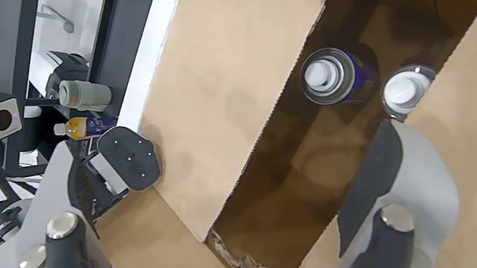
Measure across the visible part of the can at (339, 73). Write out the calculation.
Actual size ≈ 4.1 cm
Edges: (339, 49), (339, 103)
Size in pixels = 103 - 49 = 54 px
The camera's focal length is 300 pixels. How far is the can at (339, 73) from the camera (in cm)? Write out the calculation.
Distance = focal length × actual size / size in pixels = 300 × 4.1 / 54 = 22.8 cm
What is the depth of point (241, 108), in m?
0.212
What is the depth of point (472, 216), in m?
0.132
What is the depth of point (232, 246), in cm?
25.2
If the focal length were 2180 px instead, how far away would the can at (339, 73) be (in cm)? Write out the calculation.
Distance = focal length × actual size / size in pixels = 2180 × 4.1 / 54 = 165.5 cm
